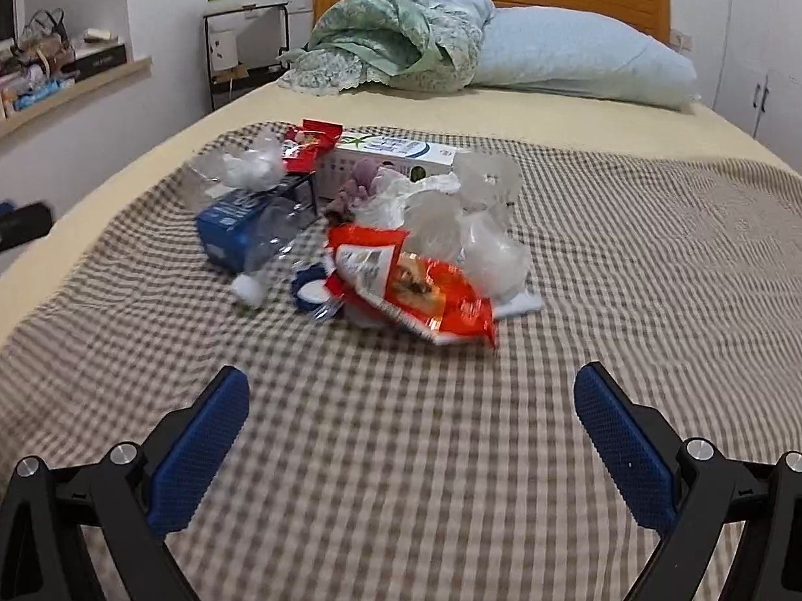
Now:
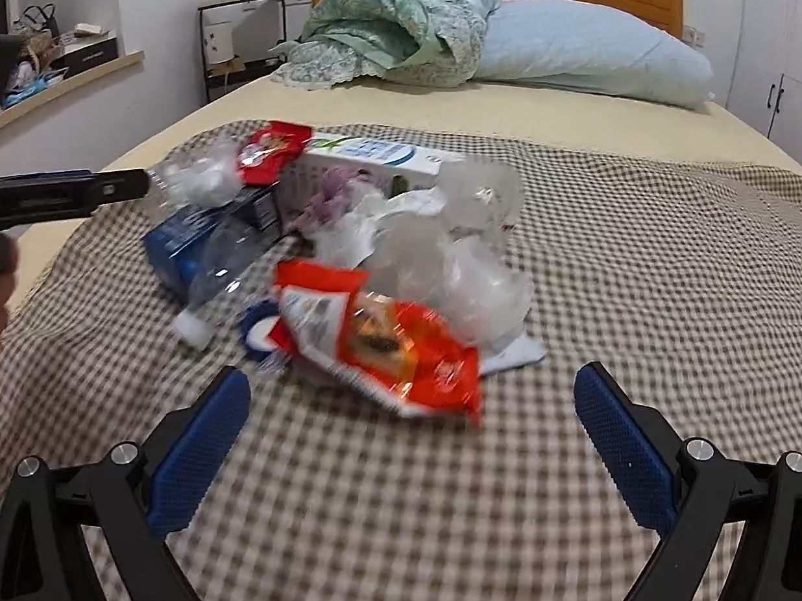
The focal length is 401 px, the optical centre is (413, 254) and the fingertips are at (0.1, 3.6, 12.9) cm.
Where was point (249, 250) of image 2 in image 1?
[289, 229]
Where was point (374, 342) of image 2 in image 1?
[413, 286]
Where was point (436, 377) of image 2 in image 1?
[461, 312]
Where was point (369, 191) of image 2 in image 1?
[397, 176]
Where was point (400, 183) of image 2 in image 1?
[418, 172]
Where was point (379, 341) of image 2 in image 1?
[416, 285]
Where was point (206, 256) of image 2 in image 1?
[259, 229]
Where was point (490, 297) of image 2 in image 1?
[499, 257]
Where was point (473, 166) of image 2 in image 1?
[480, 157]
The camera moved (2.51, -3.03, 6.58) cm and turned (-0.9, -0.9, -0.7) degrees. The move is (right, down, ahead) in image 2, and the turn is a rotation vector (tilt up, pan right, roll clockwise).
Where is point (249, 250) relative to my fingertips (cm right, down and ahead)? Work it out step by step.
Same point in image 1: (289, 229)
Lens distortion: too large to triangulate
Estimated depth ≈ 34.0 cm
Right of the camera ≈ -14.8 cm
Down from the camera ≈ -0.4 cm
From the fingertips = (right, down, depth) − fingertips = (-14.8, -0.4, 34.0) − (0.1, 3.6, 12.9) = (-14.9, -4.0, 21.1) cm
If I closed now, would that point be between the fingertips? no
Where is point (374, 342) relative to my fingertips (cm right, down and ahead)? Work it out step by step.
Same point in image 1: (413, 286)
Lens distortion: small
With the camera's turn undone = (413, 286) rotated by (0.9, 0.9, 0.7) degrees = (419, 280)
Parallax in y = 280 − 342 = -62 px
Pixels from centre = 280 − 254 = 26 px
Depth = (focal length × move down − pixels from centre × move ahead) / parallax = (401 × (-3.03) − 26 × 6.58) / (-62) = (-1215.03 − 171.08) / (-62) = -1386.11 / (-62) = 22.4 cm
Right of the camera = (x − centre x) × depth / focal length = (374 − 413) × 22.4 / 401 = -2.2 cm
Down from the camera = (y − centre y) × depth / focal length = (342 − 254) × 22.4 / 401 = 4.9 cm
From the fingertips = (right, down, depth) − fingertips = (-2.2, 4.9, 22.4) − (0.1, 3.6, 12.9) = (-2.3, 1.3, 9.5) cm
If I closed now, would that point be between the fingertips? no
